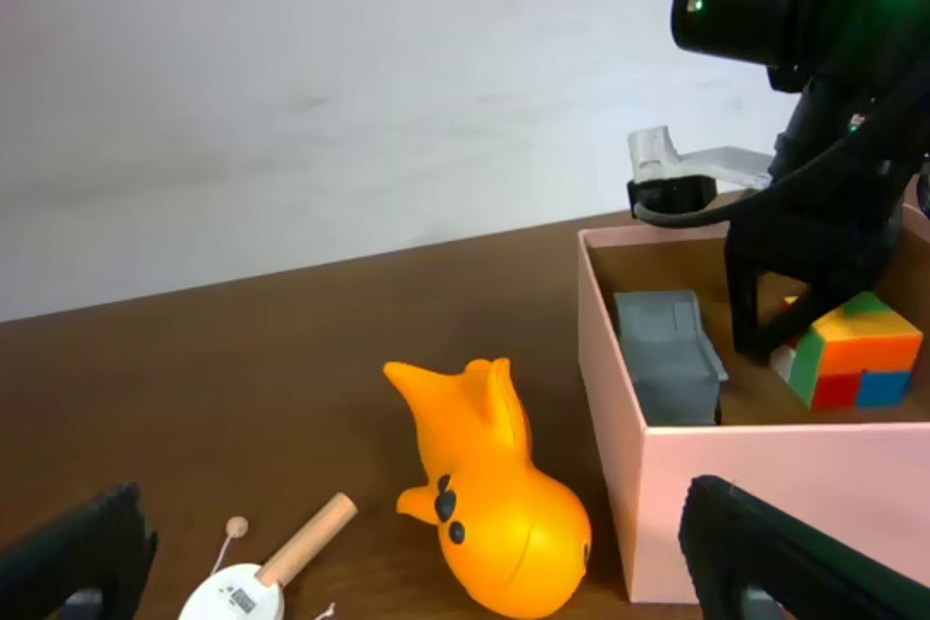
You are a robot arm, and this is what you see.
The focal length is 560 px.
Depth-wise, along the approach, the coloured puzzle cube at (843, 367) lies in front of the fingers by nineteen centimetres.
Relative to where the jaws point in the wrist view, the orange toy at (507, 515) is ten centimetres down.
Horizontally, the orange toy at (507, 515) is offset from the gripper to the right.
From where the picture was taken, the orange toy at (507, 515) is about twenty-two centimetres away.
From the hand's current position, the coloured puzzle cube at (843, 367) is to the right.
